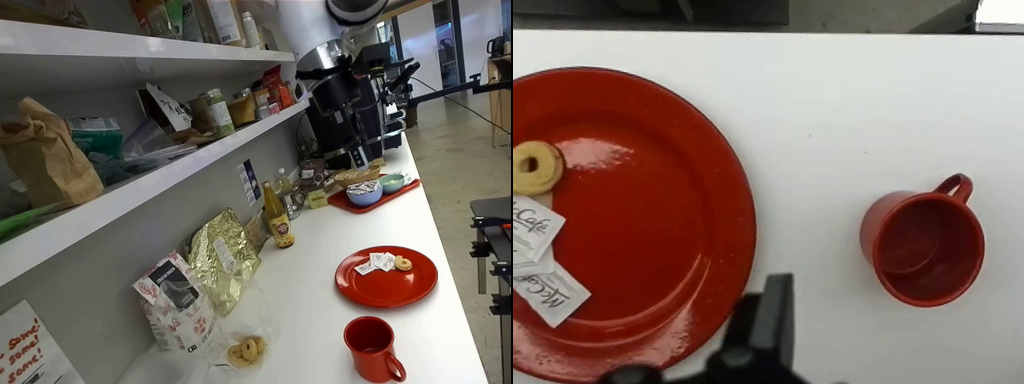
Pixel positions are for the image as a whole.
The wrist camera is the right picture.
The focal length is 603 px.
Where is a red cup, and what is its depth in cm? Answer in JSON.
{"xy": [929, 253], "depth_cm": 54.9}
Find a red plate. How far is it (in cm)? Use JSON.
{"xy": [654, 206], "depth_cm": 50.9}
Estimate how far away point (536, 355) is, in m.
0.50
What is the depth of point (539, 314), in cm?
50.1
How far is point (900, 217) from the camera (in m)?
0.54
